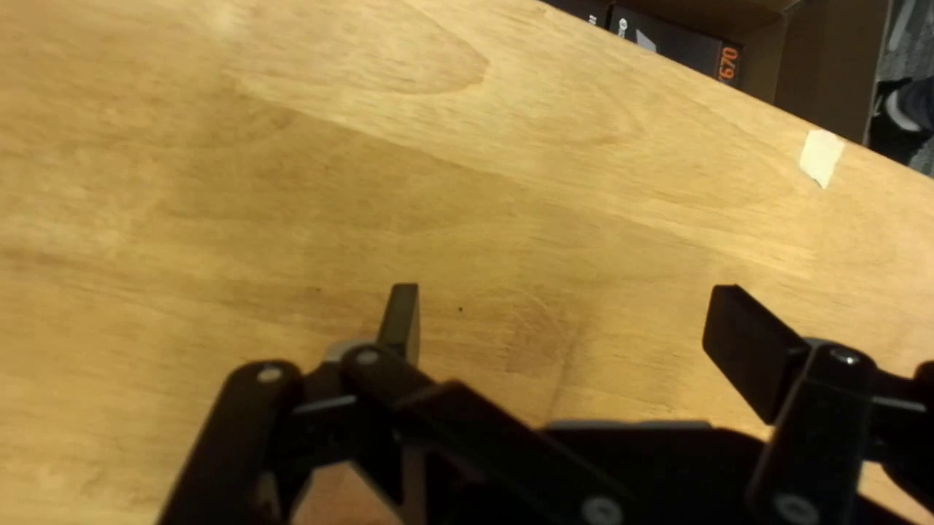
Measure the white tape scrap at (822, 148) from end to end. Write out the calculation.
Real size: about 2.6 cm
Opposite edges: (810, 176), (830, 132)
Size in pixels = sqrt((830 - 810)^2 + (176 - 132)^2) = 48 px
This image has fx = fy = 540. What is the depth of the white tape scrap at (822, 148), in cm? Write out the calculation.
Distance from the camera = focal length * real size / size in pixels = 540 * 2.6 / 48 = 29.2 cm
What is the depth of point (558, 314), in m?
0.237
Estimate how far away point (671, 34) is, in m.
0.997
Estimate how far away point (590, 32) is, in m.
0.230
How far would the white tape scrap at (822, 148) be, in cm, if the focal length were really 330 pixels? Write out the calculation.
Distance from the camera = focal length * real size / size in pixels = 330 * 2.6 / 48 = 17.9 cm
